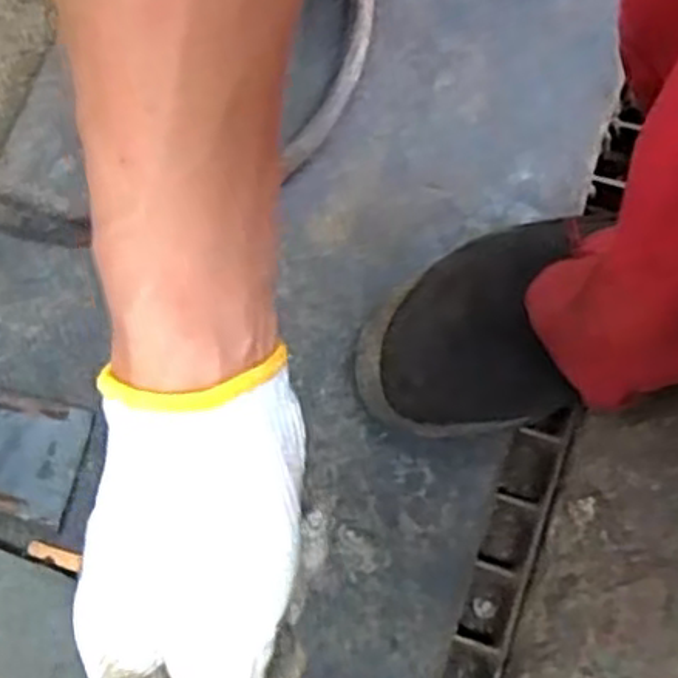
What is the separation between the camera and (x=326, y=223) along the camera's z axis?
1.901 feet

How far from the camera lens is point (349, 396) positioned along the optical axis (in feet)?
1.780

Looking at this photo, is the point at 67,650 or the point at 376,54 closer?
the point at 67,650

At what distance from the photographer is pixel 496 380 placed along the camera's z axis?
0.513 metres

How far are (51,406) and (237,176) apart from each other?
295mm

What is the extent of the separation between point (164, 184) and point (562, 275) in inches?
11.01

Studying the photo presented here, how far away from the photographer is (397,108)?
0.607m

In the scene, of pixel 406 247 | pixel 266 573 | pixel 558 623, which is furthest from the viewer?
pixel 406 247

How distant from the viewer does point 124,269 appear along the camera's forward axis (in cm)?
25.7

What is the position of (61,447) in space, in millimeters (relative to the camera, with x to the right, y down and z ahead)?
(-162, 63, 508)

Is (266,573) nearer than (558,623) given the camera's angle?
Yes

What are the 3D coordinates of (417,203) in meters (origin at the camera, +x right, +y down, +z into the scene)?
(0.045, -0.083, 0.590)

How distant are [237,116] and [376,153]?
33.9cm

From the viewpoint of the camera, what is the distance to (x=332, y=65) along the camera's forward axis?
600 mm

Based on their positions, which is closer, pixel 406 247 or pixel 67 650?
pixel 67 650

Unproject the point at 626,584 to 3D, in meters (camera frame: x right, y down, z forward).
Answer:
(0.152, 0.135, 0.524)

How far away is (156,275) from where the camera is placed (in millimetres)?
258

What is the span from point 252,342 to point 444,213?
33.0 centimetres

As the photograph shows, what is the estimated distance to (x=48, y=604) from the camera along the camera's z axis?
473mm

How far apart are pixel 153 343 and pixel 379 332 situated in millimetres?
269

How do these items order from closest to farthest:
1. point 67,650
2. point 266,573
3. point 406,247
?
point 266,573
point 67,650
point 406,247

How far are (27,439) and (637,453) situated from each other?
35.0 cm

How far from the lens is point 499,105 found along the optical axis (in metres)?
0.615
